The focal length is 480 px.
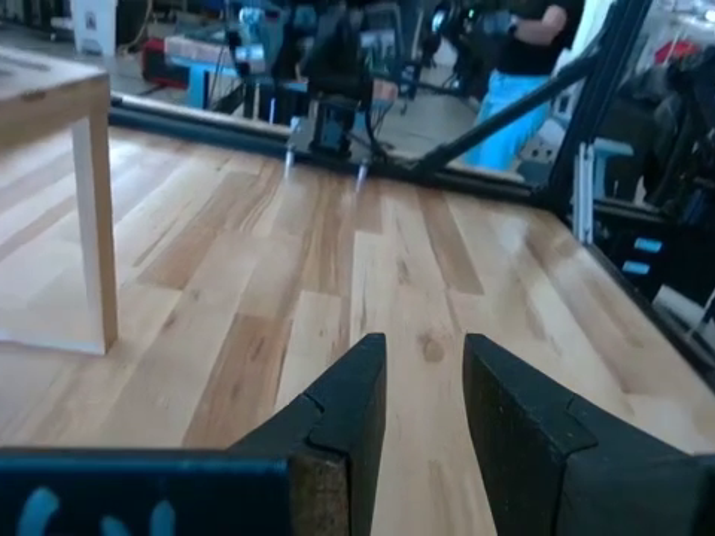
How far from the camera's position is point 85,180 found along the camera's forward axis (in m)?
0.258

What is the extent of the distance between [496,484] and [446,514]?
0.628 feet

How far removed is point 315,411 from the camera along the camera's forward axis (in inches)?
2.66

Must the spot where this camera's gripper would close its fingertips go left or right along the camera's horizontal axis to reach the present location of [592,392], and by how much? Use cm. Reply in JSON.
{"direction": "right", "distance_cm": 16.5}

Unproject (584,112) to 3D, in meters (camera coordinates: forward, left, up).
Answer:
(0.683, -0.332, 0.227)

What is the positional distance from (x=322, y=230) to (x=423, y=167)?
0.268 meters

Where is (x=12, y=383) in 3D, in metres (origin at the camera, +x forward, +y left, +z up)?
(0.279, 0.192, -0.065)

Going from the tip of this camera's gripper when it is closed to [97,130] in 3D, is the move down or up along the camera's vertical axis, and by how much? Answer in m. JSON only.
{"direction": "up", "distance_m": 0.090}

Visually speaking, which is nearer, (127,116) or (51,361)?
(51,361)

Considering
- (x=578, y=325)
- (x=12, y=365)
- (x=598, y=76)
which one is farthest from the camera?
(x=598, y=76)

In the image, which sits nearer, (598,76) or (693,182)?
(598,76)

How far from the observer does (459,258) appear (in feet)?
1.749

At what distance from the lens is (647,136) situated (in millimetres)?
1911

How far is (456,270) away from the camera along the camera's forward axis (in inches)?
19.88

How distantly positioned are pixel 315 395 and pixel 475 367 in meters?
0.036

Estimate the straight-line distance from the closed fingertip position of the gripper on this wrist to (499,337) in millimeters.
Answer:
318

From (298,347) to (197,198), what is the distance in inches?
10.51

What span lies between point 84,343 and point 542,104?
2.174 feet

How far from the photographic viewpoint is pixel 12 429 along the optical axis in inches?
9.98

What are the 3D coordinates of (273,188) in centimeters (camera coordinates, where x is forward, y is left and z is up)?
(60.9, 10.4, 9.9)

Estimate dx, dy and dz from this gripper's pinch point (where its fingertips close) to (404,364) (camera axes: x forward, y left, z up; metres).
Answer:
(0.245, -0.018, -0.051)

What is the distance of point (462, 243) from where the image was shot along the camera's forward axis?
1.868 feet

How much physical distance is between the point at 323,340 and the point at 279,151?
1.403 feet

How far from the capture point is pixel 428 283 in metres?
0.467

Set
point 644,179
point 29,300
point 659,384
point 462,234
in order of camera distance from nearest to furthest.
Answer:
1. point 29,300
2. point 659,384
3. point 462,234
4. point 644,179

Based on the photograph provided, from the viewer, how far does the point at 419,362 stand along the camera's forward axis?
359mm

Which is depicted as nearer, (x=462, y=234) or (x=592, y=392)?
(x=592, y=392)
